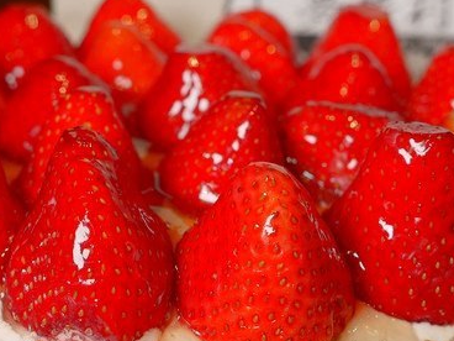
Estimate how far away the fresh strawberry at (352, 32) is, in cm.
27.7
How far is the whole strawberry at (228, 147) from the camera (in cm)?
22.5
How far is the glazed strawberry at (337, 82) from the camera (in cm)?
25.3
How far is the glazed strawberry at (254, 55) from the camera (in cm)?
28.4
